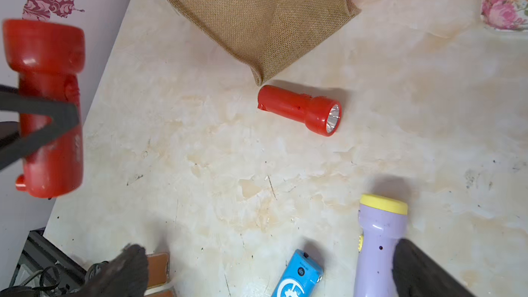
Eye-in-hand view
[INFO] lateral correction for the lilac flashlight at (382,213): right
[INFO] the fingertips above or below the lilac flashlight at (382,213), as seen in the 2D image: below
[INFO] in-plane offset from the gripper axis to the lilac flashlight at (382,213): 11 centimetres to the right and 11 centimetres down
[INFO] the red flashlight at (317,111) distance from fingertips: 24 centimetres
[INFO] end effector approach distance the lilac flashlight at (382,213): 12 centimetres
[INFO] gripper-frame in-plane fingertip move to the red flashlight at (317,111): 6 centimetres to the right and 5 centimetres down
